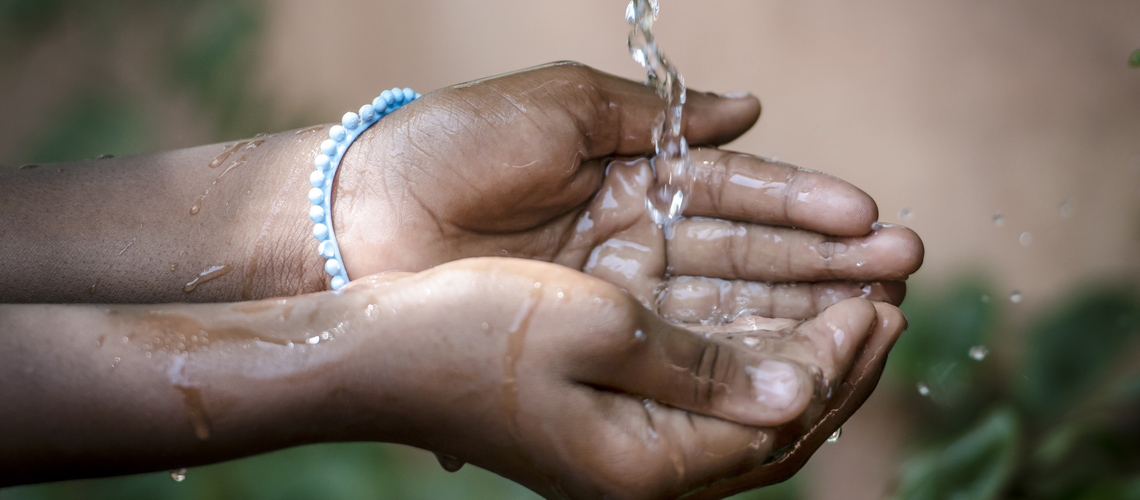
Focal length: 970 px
How far does the camera sit from the beaded bracelet at x=330, y=173? Answer: About 25.0 centimetres from the camera.
